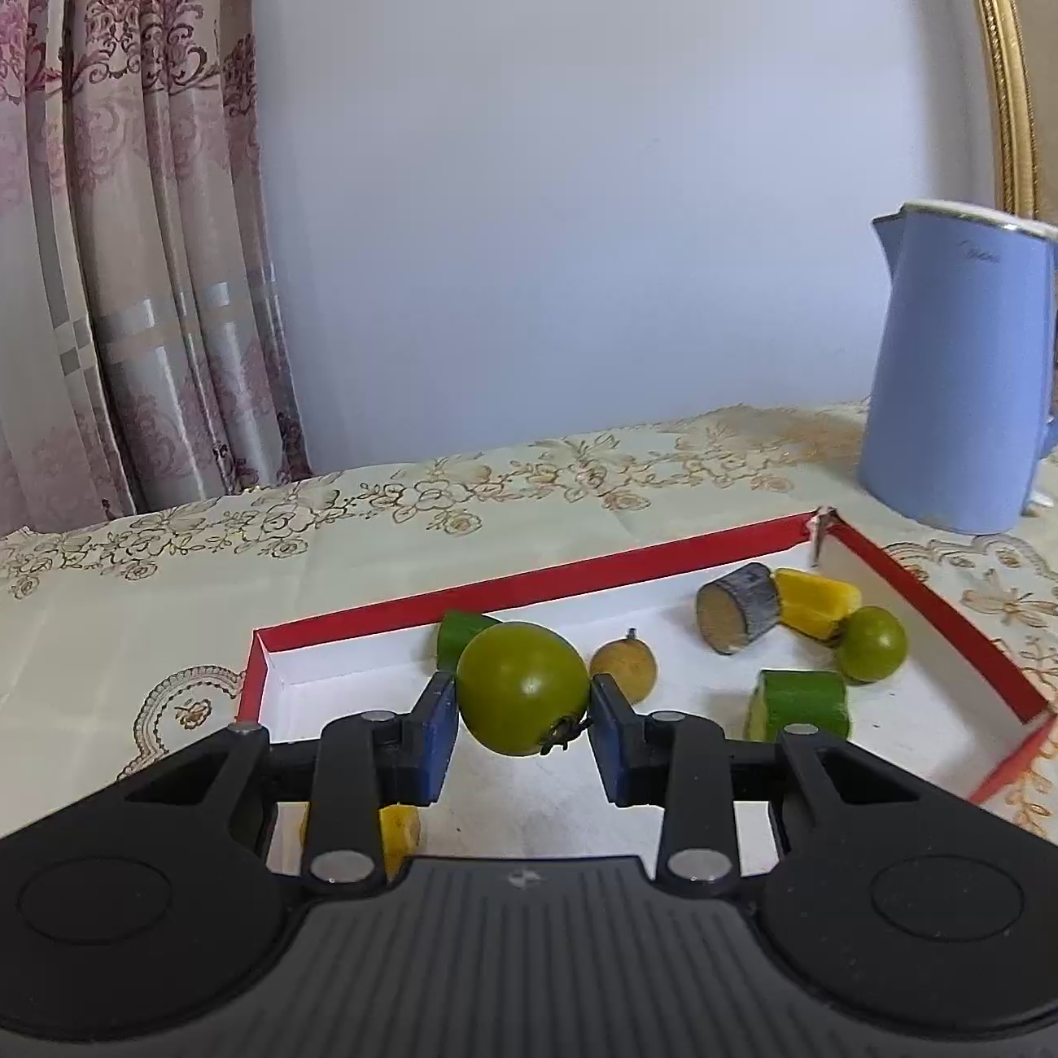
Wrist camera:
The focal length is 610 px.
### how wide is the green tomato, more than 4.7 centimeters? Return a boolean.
False

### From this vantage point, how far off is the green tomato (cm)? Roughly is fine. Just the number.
14

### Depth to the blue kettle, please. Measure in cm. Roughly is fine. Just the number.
32

